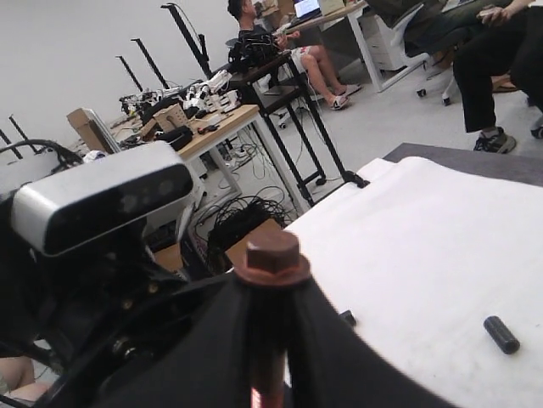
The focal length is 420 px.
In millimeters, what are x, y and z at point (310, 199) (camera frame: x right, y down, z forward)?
(202, 72, 2237)

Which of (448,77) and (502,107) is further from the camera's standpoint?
(448,77)

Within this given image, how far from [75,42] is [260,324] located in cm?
410.0

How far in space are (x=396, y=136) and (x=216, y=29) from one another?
2131 millimetres

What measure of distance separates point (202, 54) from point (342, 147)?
1209mm

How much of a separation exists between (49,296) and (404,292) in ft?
1.396

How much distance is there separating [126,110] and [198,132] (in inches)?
89.68

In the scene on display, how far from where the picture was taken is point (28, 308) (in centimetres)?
20.0

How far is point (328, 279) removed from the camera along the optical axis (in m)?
0.604

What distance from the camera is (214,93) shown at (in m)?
2.061

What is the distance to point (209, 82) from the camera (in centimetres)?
204.8

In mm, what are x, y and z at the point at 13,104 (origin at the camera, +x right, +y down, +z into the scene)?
(-2176, -685, 3519)

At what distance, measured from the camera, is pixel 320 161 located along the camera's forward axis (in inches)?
111.90

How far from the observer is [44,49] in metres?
3.531

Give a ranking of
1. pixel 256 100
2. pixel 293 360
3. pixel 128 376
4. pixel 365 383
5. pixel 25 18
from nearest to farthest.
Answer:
1. pixel 365 383
2. pixel 293 360
3. pixel 128 376
4. pixel 256 100
5. pixel 25 18

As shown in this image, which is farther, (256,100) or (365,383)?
(256,100)

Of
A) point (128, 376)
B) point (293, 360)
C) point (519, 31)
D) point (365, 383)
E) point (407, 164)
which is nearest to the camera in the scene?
point (365, 383)

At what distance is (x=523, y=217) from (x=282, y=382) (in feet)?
1.702

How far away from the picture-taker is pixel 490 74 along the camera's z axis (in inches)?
70.69

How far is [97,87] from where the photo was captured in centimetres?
379.2

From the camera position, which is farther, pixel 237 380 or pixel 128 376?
pixel 128 376

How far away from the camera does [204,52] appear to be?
2151 mm

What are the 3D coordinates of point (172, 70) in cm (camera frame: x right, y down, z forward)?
(-94.3, -109.0, 394.0)
